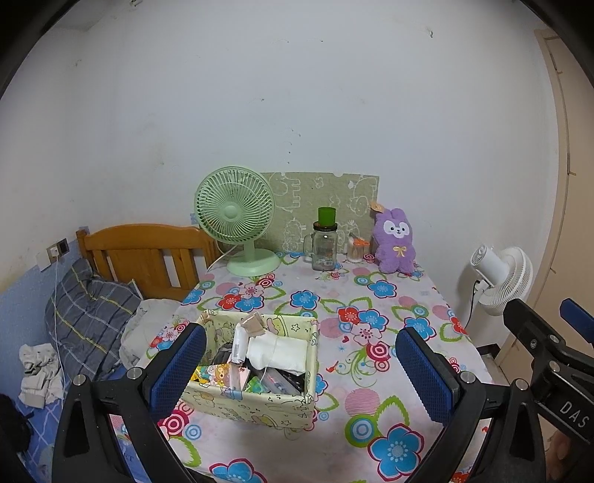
distance camera to the spot at (246, 104): 24.4in
distance camera to the spot at (191, 310): 20.5in
distance camera to the spot at (312, 383): 9.7in
distance camera to the spot at (140, 287): 36.5in
distance camera to the spot at (296, 344): 13.2in
distance camera to the spot at (318, 383): 13.6in
the spot at (322, 297) z distance from camera: 22.7in
